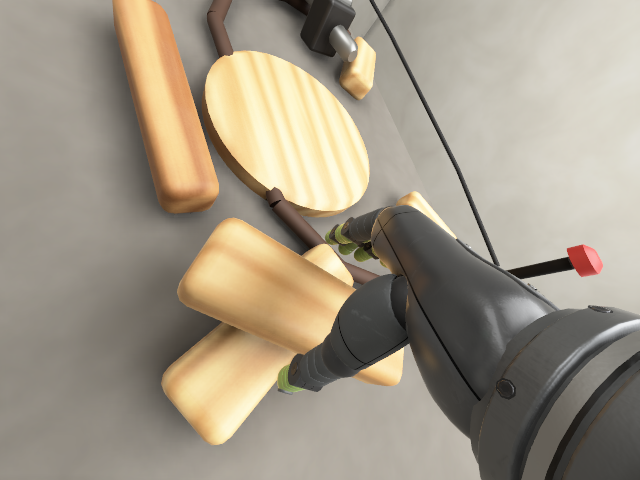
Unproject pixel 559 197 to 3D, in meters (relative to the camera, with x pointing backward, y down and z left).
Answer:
(-1.607, -0.281, -1.583)

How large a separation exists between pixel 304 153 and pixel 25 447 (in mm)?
357

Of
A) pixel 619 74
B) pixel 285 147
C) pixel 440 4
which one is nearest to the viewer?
pixel 285 147

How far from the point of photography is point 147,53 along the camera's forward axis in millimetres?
236

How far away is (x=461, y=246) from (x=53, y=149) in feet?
1.040

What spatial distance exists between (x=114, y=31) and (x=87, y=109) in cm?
12.1

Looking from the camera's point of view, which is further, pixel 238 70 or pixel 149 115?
pixel 238 70

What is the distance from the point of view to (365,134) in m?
0.522

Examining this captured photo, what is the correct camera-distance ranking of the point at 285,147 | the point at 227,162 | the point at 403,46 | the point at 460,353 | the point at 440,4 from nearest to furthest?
the point at 460,353 < the point at 227,162 < the point at 285,147 < the point at 440,4 < the point at 403,46

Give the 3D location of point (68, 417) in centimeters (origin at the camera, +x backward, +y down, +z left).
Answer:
(-16.3, 11.9, 16.9)

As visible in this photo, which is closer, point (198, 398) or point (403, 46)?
point (198, 398)

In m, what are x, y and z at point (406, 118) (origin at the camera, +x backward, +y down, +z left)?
(-2.296, -1.147, -0.817)

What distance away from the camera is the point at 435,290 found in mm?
79

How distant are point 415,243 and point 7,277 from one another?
26.7 centimetres

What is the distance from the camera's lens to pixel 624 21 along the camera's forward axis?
1.312m

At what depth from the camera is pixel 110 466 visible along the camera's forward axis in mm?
166

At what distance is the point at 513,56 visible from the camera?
166.7 cm

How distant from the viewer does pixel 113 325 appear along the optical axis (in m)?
0.192

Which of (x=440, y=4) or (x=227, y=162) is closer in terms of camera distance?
(x=227, y=162)

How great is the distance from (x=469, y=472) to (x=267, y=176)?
50.3cm

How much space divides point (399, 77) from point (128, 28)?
2.609 meters

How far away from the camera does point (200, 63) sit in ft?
1.092

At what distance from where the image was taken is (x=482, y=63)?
1800 mm
